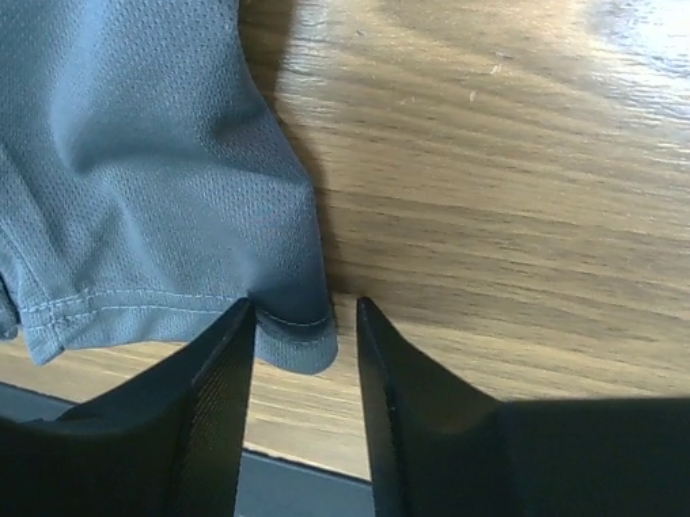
Taking the surface at (141,494) as the reference, the surface at (246,353) is farther away by seventy-two millimetres.
The estimated depth of the surface at (575,284) from the camera is one hundred twenty-nine millimetres.
The distance from the camera to the surface at (163,459) is sixty-nine millimetres.
As the crow flies, the surface at (156,2) to the surface at (141,494) is eighty millimetres.
Measured from the camera, the surface at (34,90) is one hundred seventeen millimetres away.
